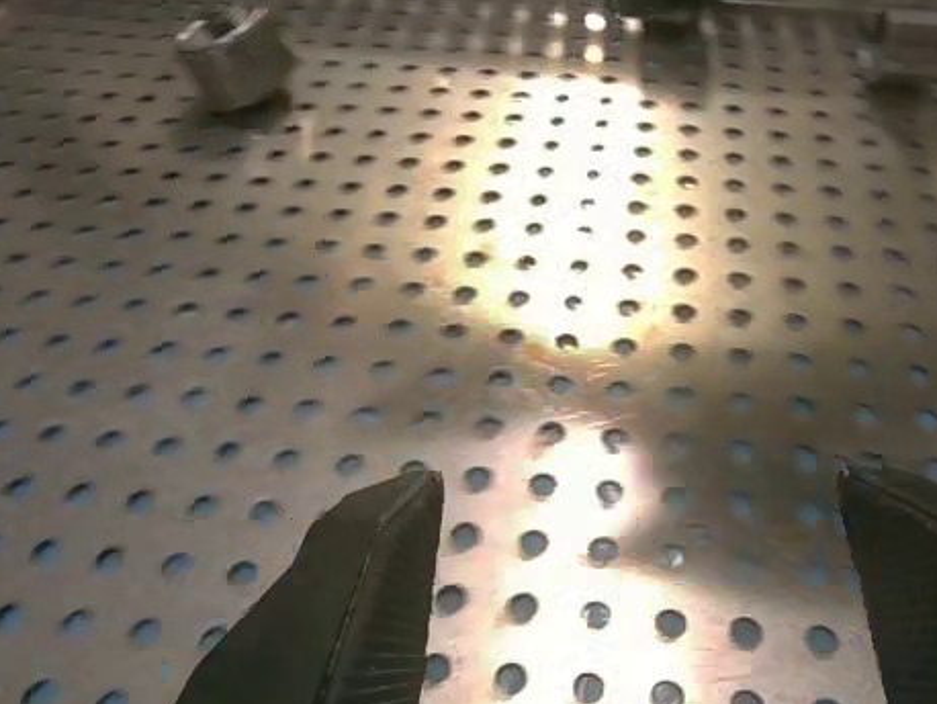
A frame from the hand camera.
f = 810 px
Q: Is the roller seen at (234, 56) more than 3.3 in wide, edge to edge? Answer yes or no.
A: no
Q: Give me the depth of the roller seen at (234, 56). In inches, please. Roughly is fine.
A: 11
